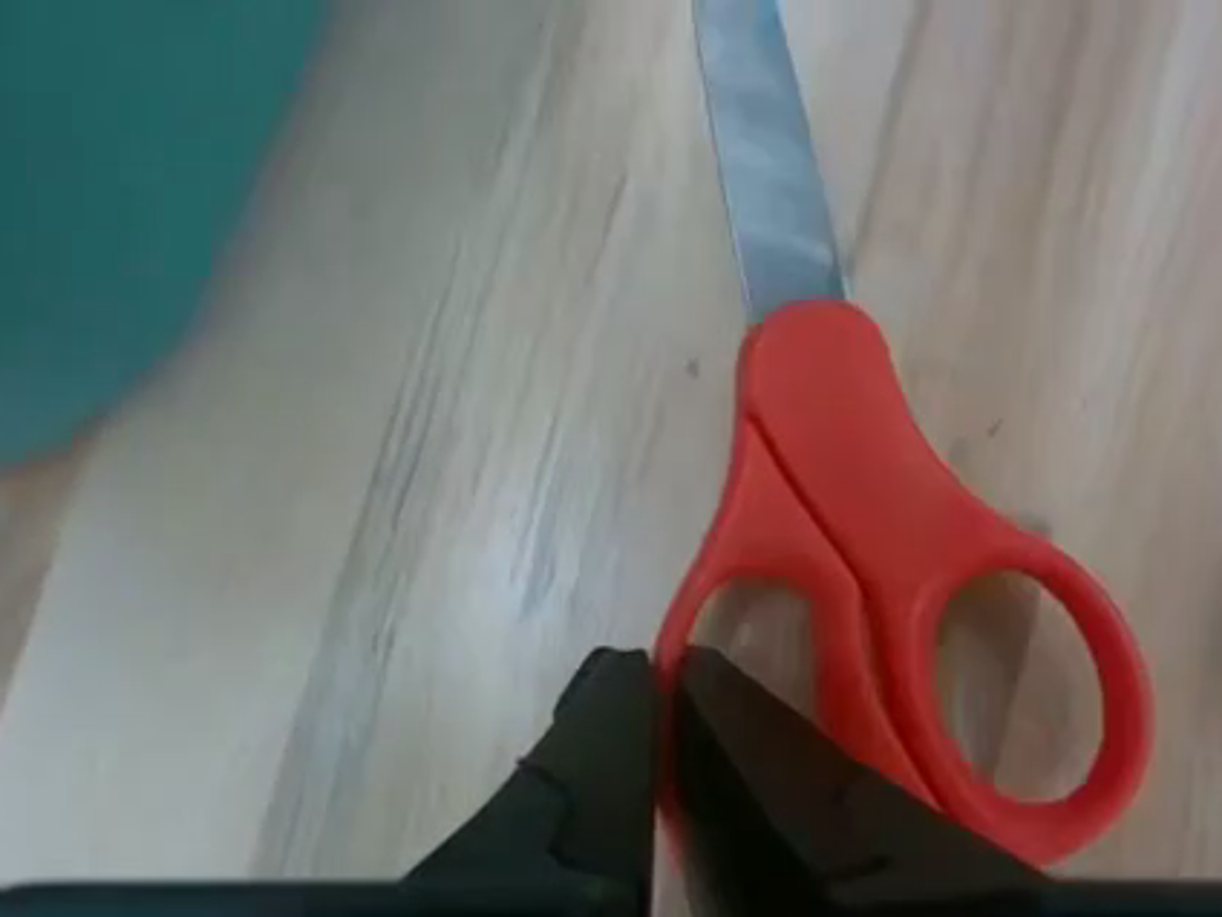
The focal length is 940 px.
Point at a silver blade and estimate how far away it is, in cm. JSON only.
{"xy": [788, 255], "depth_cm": 12.4}
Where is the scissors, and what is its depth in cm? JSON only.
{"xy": [851, 523], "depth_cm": 10.6}
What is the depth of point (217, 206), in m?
0.131
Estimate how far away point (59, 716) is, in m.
0.131
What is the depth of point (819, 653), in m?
0.109
